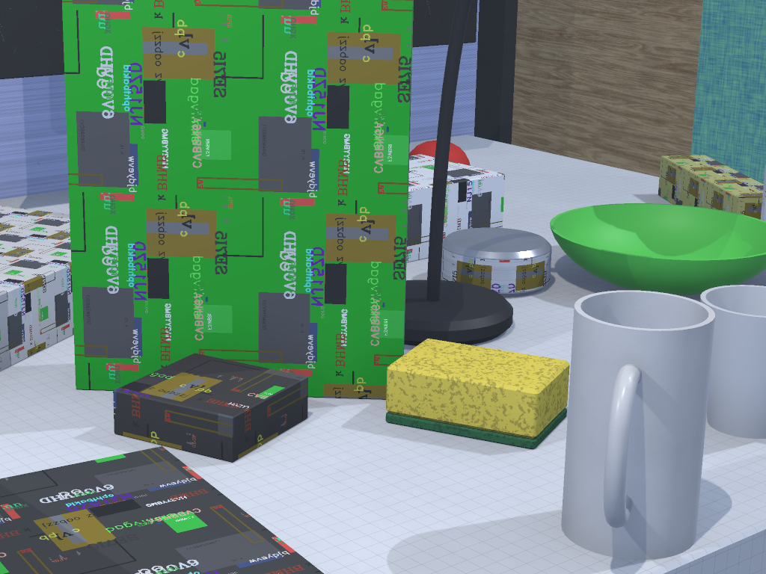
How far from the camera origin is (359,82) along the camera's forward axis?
87.3 cm

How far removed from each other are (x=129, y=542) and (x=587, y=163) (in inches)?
41.04

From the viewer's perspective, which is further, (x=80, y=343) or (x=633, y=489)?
(x=80, y=343)

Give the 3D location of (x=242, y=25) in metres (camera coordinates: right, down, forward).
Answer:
(-0.080, -0.149, 0.866)

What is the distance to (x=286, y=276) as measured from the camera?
2.974ft

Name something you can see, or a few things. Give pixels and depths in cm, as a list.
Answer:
- can (497, 260): 113.2 cm

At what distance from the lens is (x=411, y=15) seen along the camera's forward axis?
0.862 meters

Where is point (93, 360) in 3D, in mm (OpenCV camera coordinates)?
(-175, 45, 925)

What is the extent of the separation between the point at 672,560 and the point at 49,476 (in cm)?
30.8

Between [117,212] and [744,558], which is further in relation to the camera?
[117,212]

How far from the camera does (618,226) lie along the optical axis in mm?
1263

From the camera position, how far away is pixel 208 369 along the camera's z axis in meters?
0.892

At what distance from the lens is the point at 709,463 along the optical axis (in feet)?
2.762

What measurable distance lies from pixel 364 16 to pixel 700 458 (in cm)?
31.5

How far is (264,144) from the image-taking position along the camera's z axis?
885mm

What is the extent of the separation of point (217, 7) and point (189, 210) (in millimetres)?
120

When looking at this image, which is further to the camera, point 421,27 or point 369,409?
point 421,27

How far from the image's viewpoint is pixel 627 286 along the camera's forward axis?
115.0 cm
